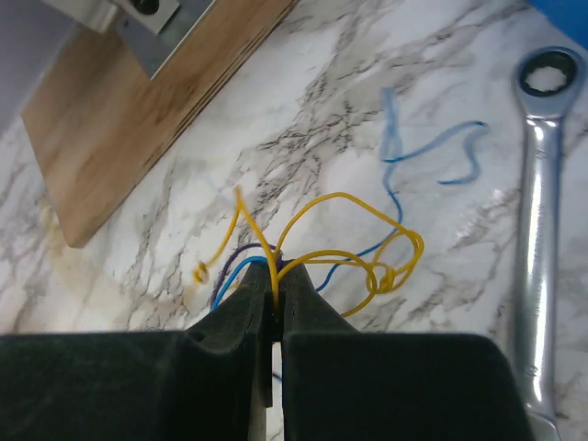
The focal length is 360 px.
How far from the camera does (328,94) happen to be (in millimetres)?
260

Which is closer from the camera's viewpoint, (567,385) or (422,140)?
(567,385)

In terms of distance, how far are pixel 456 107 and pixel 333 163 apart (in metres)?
0.084

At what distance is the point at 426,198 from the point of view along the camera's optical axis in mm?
217

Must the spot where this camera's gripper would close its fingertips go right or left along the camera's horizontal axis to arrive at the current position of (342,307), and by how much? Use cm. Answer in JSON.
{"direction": "right", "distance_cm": 3.5}

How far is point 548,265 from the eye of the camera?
0.592ft

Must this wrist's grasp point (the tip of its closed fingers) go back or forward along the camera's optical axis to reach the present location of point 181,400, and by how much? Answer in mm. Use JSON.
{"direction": "back", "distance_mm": 113}

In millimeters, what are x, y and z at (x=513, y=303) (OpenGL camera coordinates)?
(114, -43, -188)

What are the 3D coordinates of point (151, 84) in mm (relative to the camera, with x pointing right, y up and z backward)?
(-135, 129, -333)

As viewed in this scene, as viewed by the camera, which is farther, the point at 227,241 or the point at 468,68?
the point at 227,241

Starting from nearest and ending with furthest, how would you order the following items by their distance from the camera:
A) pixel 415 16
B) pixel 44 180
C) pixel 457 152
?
pixel 457 152 < pixel 415 16 < pixel 44 180

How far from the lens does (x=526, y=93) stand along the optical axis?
19.3cm

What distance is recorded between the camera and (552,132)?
0.188m

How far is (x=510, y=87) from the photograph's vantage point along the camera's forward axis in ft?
0.675

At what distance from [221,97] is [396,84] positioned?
0.485 feet

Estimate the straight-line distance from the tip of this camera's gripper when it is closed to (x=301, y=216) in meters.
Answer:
0.108

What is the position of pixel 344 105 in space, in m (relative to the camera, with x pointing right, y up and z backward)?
(0.033, 0.082, -0.253)

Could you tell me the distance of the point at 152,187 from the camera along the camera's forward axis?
32.8cm

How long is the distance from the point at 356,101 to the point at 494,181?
10.4 centimetres

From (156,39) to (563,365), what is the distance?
39.1cm

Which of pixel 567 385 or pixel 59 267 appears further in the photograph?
pixel 59 267

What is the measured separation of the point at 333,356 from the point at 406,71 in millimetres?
242

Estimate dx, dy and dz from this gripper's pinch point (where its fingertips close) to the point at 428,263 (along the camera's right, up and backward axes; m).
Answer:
(0.083, -0.004, -0.062)

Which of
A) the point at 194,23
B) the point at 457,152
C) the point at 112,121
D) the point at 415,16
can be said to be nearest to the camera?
the point at 457,152

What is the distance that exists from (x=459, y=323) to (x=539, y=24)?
177 millimetres

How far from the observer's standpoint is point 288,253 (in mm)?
253

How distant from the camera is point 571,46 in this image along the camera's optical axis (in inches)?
7.63
